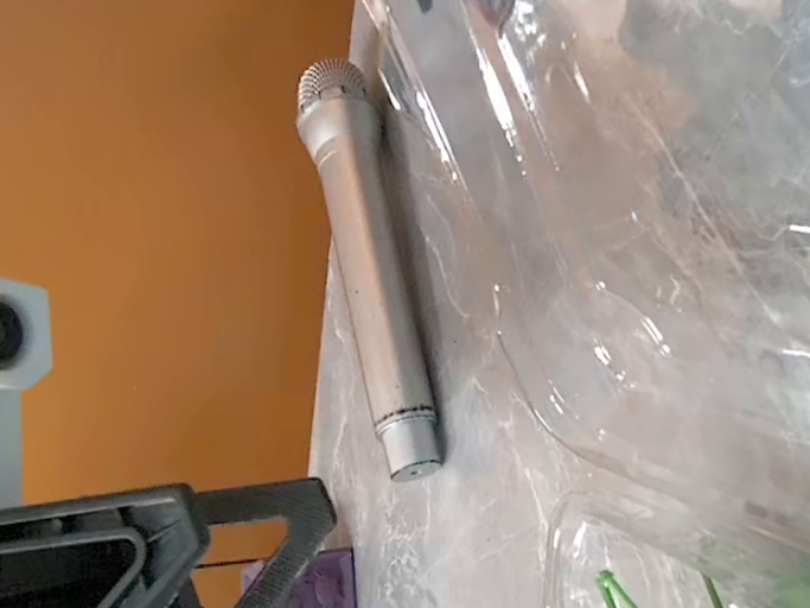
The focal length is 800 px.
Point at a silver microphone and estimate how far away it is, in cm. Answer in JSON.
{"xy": [339, 122], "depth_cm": 44.1}
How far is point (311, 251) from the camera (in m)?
0.573
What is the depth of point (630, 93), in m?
0.278
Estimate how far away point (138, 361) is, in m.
0.534
